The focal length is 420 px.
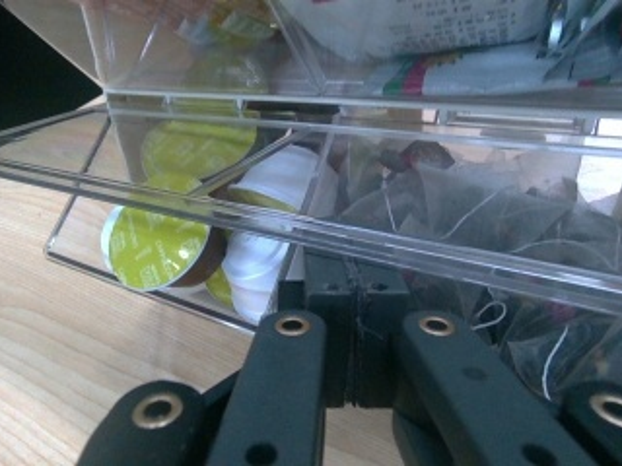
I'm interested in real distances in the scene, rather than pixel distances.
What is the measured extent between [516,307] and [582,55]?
8.2 centimetres

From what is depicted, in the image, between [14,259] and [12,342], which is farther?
[14,259]

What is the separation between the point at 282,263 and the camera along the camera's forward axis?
0.178m

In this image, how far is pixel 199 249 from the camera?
0.168 m

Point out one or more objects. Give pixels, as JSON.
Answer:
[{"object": "transparent flap lid", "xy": [358, 228]}]

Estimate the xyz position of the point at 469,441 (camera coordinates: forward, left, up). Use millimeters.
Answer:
(49, -18, -24)

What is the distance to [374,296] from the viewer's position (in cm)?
7.9

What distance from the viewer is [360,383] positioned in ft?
0.268

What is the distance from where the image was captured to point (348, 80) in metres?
0.152

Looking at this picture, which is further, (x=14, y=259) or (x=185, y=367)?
(x=14, y=259)

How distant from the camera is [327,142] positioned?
0.192m

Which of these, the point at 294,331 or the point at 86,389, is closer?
the point at 294,331

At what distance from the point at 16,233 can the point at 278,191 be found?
30.8cm

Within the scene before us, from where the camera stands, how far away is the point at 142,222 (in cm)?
18.3

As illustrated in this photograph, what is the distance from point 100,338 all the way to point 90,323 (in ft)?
0.060

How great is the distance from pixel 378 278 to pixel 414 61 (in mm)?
87

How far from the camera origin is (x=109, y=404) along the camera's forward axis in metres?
0.224

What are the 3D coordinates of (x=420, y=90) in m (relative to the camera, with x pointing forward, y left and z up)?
(0.139, -0.036, 0.047)
